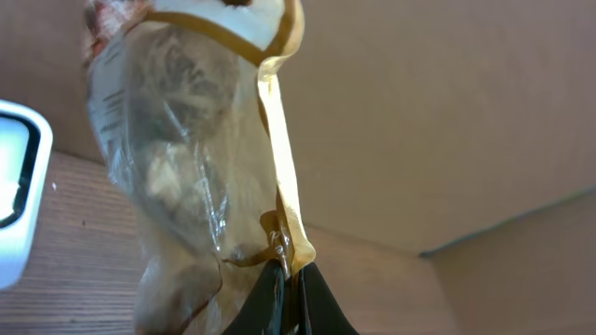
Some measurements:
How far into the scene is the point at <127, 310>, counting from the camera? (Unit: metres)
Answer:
0.273
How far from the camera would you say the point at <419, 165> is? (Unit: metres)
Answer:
0.426
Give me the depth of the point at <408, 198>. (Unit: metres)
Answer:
0.499
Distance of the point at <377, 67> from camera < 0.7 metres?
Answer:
Yep
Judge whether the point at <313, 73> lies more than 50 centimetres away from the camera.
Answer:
Nope
